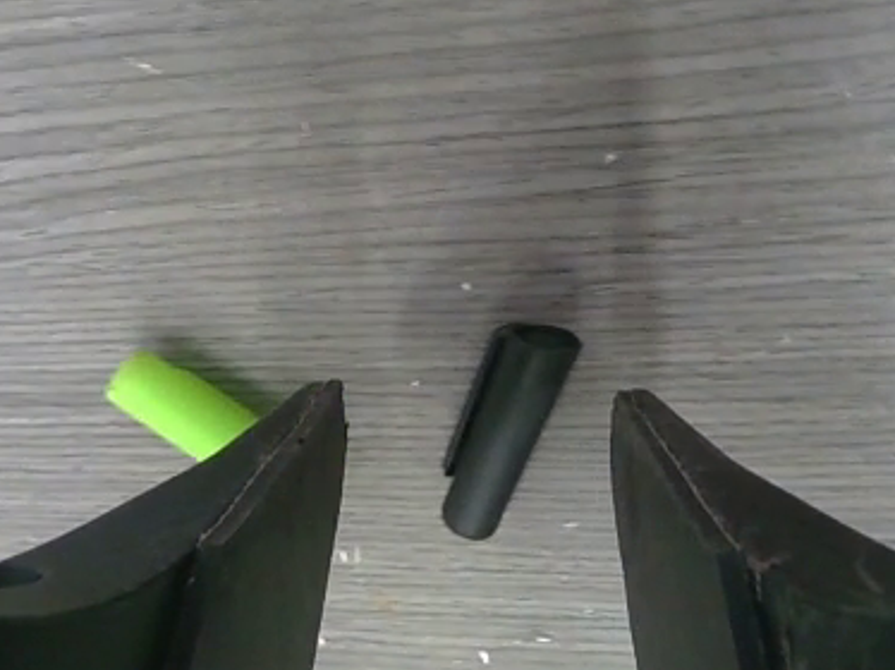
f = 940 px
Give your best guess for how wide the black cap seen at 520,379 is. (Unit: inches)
0.5 in

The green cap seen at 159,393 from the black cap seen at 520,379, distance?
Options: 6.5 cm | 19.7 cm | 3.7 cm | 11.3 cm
6.5 cm

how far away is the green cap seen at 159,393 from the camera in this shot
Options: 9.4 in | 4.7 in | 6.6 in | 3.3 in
6.6 in

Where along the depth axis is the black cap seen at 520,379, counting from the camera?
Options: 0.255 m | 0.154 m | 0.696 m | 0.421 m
0.154 m

